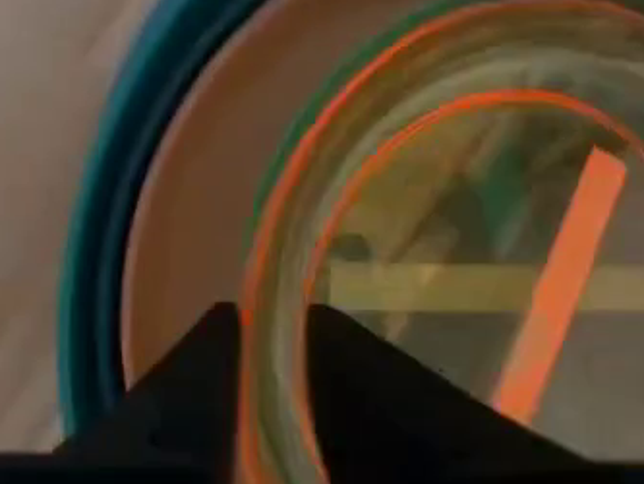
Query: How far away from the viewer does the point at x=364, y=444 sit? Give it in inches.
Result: 3.0 in
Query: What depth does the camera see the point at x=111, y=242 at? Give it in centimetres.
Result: 13.3 cm
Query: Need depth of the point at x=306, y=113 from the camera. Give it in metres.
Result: 0.145 m
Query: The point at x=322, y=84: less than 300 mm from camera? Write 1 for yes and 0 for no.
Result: 1
